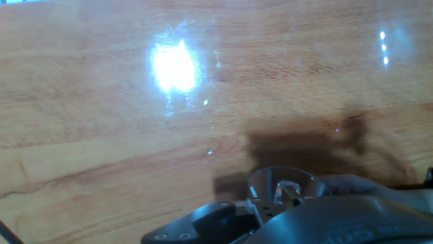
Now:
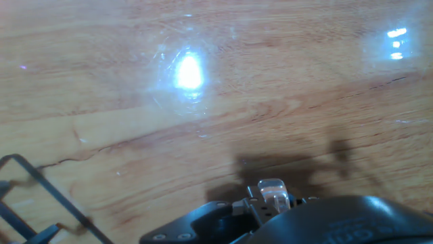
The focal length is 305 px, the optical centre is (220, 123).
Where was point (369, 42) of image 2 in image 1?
[325, 78]
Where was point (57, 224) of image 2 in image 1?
out of view
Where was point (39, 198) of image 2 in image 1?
out of view
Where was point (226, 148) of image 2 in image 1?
[176, 183]
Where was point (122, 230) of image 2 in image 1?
out of view
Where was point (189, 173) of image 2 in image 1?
[137, 209]
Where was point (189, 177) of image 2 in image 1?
[136, 212]
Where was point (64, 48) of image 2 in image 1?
[10, 79]
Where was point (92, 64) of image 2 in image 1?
[38, 95]
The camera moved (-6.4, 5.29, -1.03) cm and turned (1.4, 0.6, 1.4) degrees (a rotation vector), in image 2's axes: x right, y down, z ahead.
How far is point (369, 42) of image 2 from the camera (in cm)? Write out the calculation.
Same point in image 1: (325, 78)
Lens distortion: small
Without the rotation = (325, 78) rotated by (-1.4, -0.6, -1.4) degrees = (320, 83)
Shift in x = 320 − 369 = -49 px
Pixels from centre = 320 − 220 = 100 px
Depth = (focal length × move right − pixels from centre × move ahead) / shift = (305 × (-6.4) − 100 × (-1.03)) / (-49) = (-1952 − (-103)) / (-49) = -1849 / (-49) = 37.7 cm
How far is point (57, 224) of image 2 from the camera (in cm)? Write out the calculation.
Same point in image 1: out of view, so can't triangulate
Depth by eye ≈ 37.6 cm
